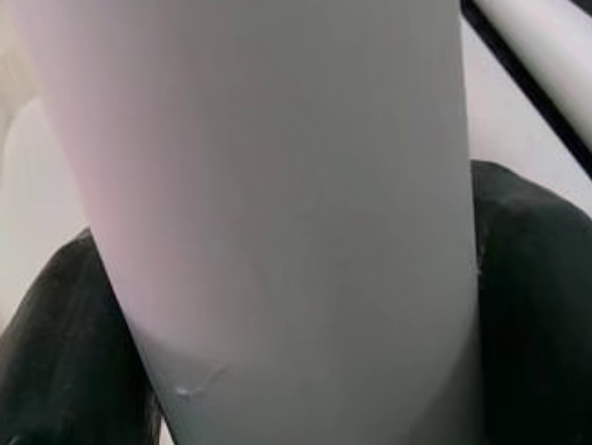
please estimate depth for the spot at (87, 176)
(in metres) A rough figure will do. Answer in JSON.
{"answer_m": 0.06}

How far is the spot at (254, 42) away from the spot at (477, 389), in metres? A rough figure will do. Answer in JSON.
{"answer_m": 0.04}

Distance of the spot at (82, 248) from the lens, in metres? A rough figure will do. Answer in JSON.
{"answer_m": 0.07}

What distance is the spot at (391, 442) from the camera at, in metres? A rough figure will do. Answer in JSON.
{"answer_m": 0.07}

